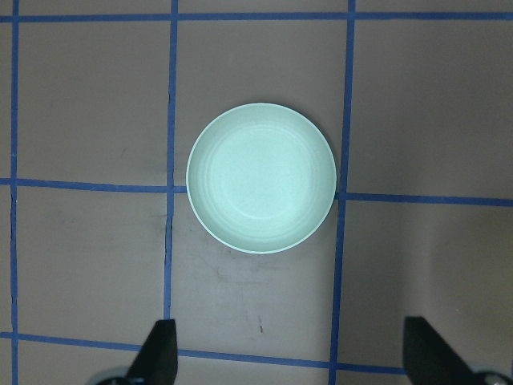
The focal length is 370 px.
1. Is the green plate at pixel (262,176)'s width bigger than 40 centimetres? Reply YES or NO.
NO.
